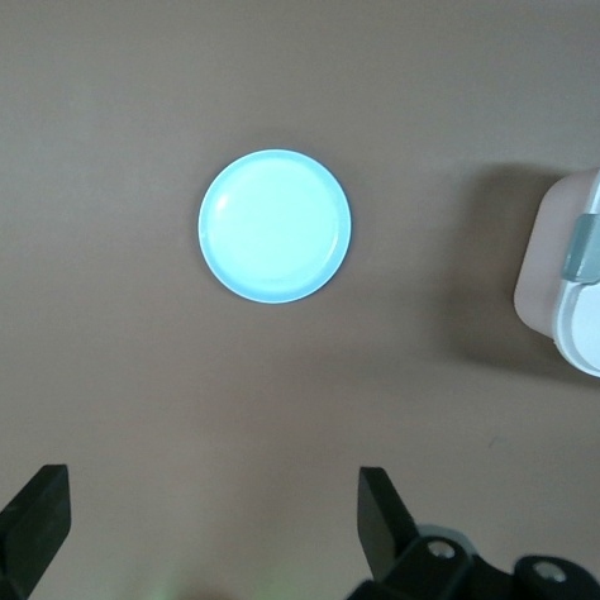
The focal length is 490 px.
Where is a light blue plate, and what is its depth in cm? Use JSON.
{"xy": [275, 212], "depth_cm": 60.7}
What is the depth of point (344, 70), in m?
0.585
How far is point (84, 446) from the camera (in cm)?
67.1
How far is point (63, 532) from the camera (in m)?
0.148
